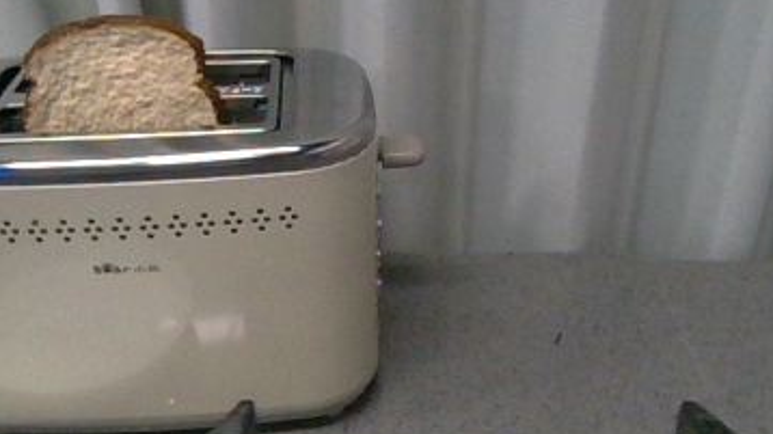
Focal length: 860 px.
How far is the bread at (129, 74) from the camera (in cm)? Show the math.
Physical size ~ 9.0 cm
Endpoints: (24, 74), (204, 74)
Size in the image = 204 - 24 = 180 px
Depth = focal length * physical size / size in the image = 860 * 9.0 / 180 = 43.0 cm
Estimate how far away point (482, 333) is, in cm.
57.7
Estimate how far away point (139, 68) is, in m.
0.43
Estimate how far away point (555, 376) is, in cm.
53.8
